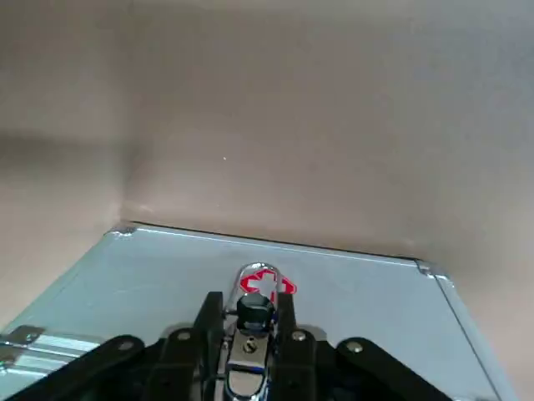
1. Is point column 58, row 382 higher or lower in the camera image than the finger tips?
lower
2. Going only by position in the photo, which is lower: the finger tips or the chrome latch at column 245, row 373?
the chrome latch at column 245, row 373
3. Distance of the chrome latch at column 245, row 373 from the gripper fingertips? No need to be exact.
3 cm
